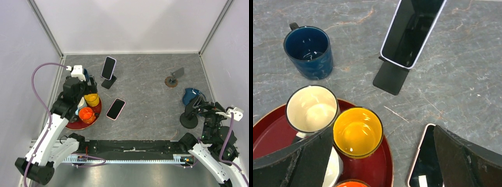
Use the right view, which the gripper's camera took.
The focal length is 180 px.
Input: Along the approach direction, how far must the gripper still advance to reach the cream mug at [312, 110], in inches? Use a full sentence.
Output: Along where the gripper points, the separation between its tips and the cream mug at [312, 110] is 5.9 inches.
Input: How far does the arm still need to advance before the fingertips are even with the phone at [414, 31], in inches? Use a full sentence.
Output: The approach depth from the fingertips to the phone at [414, 31] is about 9.5 inches.
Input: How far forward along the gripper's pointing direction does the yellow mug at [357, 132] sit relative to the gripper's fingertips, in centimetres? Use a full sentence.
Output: In the pointing direction, the distance still to close between the jaws and the yellow mug at [357, 132] is 12.2 centimetres.
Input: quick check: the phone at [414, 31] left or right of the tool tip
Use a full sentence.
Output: Horizontally, the phone at [414, 31] is offset from the gripper to the right.
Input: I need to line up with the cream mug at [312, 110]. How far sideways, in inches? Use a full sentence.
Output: The sideways correction needed to align the end effector with the cream mug at [312, 110] is 5.9 inches left.
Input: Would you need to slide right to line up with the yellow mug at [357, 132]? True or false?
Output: false
